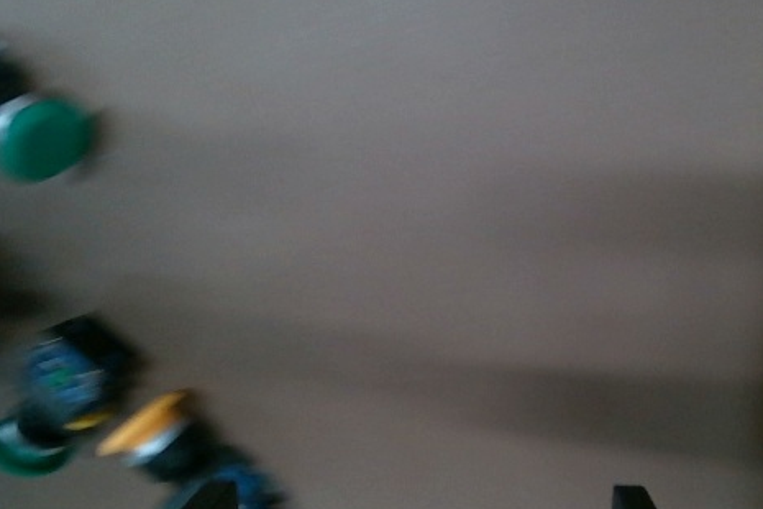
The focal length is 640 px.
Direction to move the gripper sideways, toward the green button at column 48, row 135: left.
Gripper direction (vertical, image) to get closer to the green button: up.
